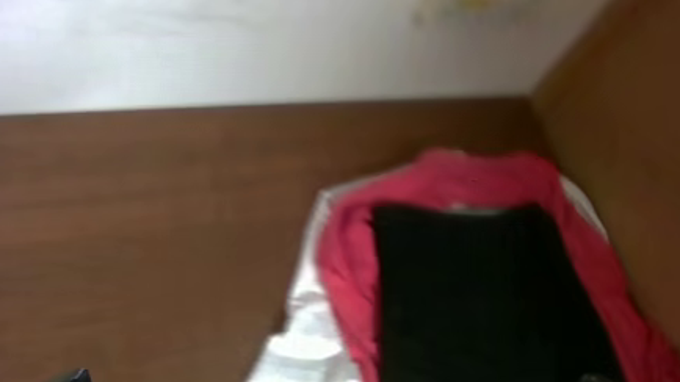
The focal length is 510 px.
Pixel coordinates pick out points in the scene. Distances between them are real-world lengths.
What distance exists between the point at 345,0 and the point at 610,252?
41.7 centimetres

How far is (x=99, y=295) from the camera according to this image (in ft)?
1.52

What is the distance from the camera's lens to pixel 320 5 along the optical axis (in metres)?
0.50

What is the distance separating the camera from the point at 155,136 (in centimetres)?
55.8

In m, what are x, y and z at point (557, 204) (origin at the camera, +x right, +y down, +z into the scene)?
(0.264, 0.017, 0.622)

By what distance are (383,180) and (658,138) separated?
296 mm

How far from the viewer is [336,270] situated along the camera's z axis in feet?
1.65

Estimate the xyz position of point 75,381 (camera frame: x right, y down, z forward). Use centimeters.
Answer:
(-4.6, 3.3, 8.6)

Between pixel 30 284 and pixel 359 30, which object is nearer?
pixel 30 284

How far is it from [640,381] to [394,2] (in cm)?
46.6

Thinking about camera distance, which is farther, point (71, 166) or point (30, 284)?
point (71, 166)

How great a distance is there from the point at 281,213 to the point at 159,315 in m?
0.16

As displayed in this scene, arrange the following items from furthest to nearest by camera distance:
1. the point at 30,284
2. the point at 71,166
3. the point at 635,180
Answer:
the point at 635,180
the point at 71,166
the point at 30,284

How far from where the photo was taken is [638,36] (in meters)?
0.56

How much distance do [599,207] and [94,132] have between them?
59.3 cm

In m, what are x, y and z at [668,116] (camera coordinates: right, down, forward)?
(0.340, -0.077, 0.531)

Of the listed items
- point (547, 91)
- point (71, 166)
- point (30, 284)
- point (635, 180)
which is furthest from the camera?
point (547, 91)

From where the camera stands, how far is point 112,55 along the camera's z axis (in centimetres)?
49.3

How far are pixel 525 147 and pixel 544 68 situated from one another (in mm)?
109

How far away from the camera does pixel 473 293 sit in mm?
536

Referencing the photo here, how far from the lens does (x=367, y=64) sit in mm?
594

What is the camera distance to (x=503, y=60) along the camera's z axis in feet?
2.12

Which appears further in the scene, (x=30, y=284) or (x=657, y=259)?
(x=657, y=259)
